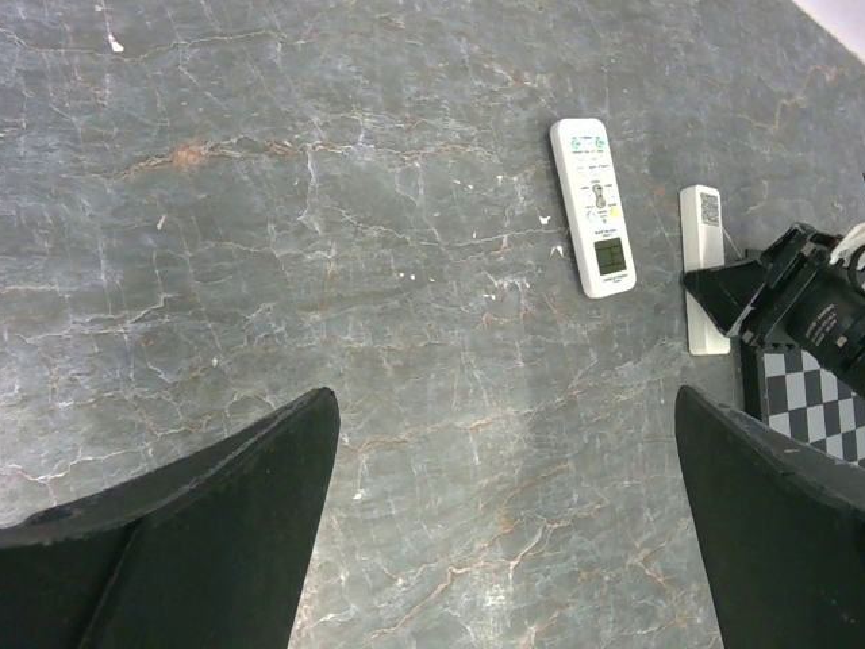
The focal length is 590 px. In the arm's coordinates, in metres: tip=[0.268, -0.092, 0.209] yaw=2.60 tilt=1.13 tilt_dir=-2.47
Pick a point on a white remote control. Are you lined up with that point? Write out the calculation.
White remote control: at (580, 142)
Going straight down, the gripper lands at: (284, 401)
Offset right in the image ≈ 0.193 m
Offset up in the image ≈ 0.185 m
Image right, in the arm's axes = (cos(yaw), sin(yaw)) = (cos(2.60), sin(2.60)) = (-0.857, 0.516)
Image up, in the arm's axes = (-sin(yaw), cos(yaw)) = (-0.516, -0.857)
Move = offset right · image right + offset up · image up = 0.193 · (-0.857, 0.516) + 0.185 · (-0.516, -0.857) = (-0.261, -0.059) m
New position = tip + move = (0.268, -0.092) + (-0.261, -0.059) = (0.007, -0.151) m
Length of the move = √((-0.261)² + (-0.059)²) = 0.268 m
Lined up (within 0.02 m)? 0.268 ≥ 0.02, so no
